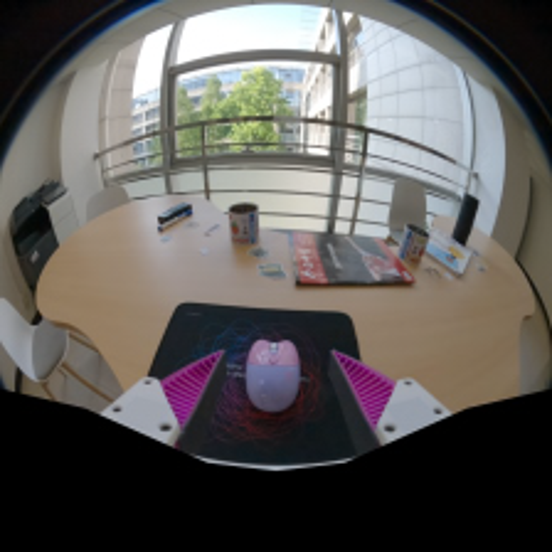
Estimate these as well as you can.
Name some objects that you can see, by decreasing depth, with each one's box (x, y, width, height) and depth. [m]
1. white chair: [387, 177, 39, 67], 1.241 m
2. magazine: [426, 229, 47, 47], 0.562 m
3. sticker: [249, 246, 20, 13], 0.490 m
4. mug: [229, 202, 30, 42], 0.474 m
5. magazine: [288, 232, 126, 54], 0.464 m
6. mug: [399, 224, 30, 40], 0.444 m
7. sticker: [259, 264, 27, 14], 0.442 m
8. pink computer mouse: [246, 340, 55, 72], 0.226 m
9. black mouse pad: [148, 303, 212, 163], 0.199 m

